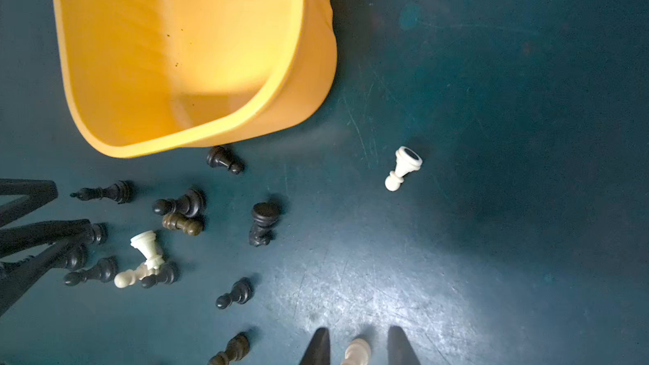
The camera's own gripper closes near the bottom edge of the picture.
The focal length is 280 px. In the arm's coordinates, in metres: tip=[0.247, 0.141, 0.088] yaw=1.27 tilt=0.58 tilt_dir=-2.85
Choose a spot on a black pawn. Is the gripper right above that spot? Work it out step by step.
Black pawn: at (239, 294)
Where the gripper would land: (395, 278)
Error right in the image ≈ -0.113 m
Error up in the image ≈ -0.021 m
Image right, in the arm's axes = (cos(yaw), sin(yaw)) = (cos(1.27), sin(1.27)) = (0.296, 0.955)
Image up, in the arm's axes = (-sin(yaw), cos(yaw)) = (-0.955, 0.296)
Move = error right · image right + error up · image up = -0.113 · (0.296, 0.955) + (-0.021) · (-0.955, 0.296) = (-0.013, -0.114) m
Target = tip + move = (0.247, 0.141) + (-0.013, -0.114) = (0.234, 0.027) m
Distance to move = √((-0.013)² + (-0.114)²) = 0.115 m
Lined up (within 0.02 m)? 0.115 ≥ 0.02, so no
